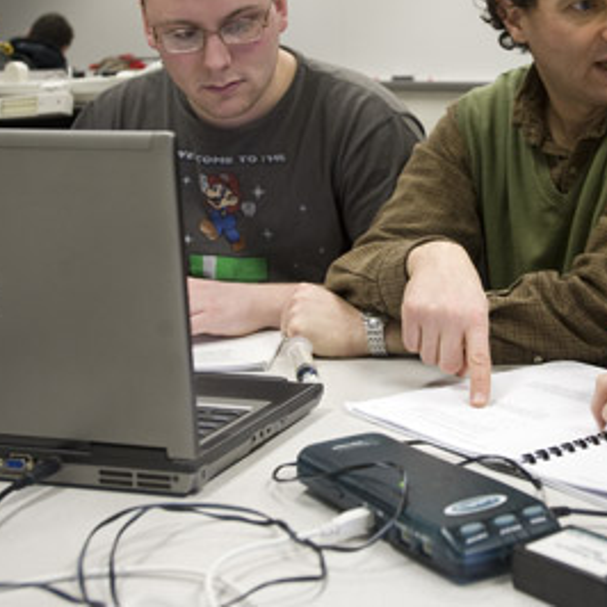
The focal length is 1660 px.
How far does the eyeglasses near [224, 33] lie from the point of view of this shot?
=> About 73.9 inches
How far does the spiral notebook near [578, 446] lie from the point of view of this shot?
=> About 52.2 inches
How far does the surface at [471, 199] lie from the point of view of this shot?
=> About 70.8 inches
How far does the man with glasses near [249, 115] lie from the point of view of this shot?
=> About 77.6 inches
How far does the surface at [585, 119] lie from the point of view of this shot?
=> About 70.4 inches
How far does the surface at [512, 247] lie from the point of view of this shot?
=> About 70.7 inches
